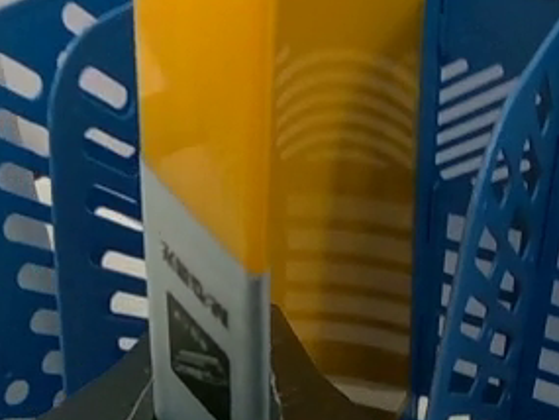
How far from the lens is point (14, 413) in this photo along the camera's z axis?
1.188 feet

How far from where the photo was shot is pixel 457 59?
1.061 feet

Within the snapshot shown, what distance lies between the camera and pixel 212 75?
0.073m

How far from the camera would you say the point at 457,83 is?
0.328 meters

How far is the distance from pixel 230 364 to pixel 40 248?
0.286 m

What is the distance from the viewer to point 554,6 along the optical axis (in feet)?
0.974

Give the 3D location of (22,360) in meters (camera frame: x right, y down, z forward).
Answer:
(-0.122, 0.071, 0.358)

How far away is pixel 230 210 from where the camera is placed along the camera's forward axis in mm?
75

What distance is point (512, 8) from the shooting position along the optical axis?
1.001 ft

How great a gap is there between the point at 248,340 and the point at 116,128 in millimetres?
251

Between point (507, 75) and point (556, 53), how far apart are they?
0.183ft

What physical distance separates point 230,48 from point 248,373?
0.034 metres

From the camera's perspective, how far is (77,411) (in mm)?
90

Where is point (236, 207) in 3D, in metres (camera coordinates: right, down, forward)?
(-0.004, 0.000, 0.074)

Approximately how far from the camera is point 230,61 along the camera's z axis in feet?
0.230

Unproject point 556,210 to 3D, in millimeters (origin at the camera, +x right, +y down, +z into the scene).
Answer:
(117, 1, 329)
